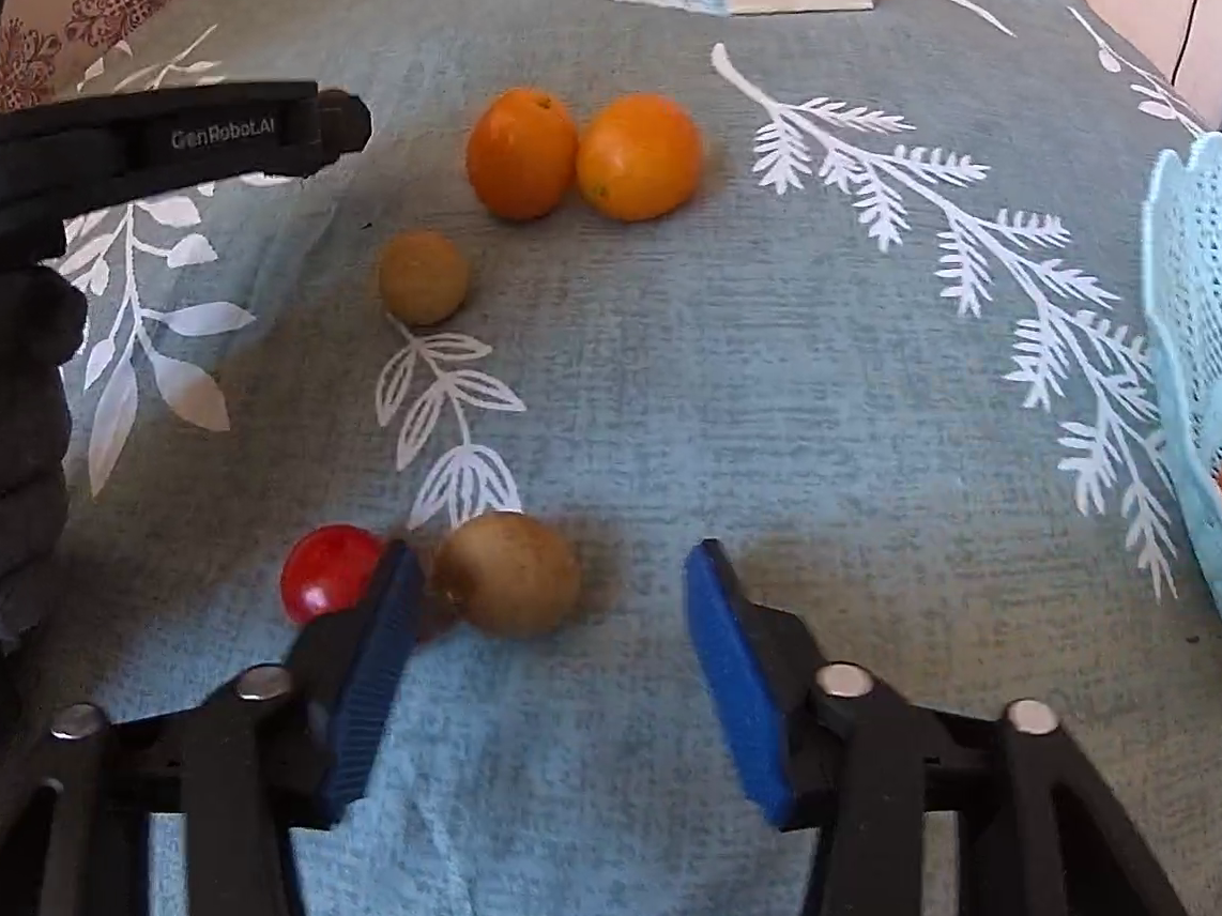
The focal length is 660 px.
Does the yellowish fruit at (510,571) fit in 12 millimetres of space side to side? nope
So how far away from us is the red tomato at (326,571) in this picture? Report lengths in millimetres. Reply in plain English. It's roughly 121 millimetres from the lens.
